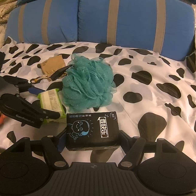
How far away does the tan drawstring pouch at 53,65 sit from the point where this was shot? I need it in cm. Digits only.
38.5

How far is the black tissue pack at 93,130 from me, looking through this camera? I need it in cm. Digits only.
12.4

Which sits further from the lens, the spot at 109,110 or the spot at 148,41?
spot at 148,41

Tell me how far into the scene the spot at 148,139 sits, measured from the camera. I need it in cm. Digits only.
20.7

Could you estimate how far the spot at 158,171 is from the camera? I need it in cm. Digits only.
4.5

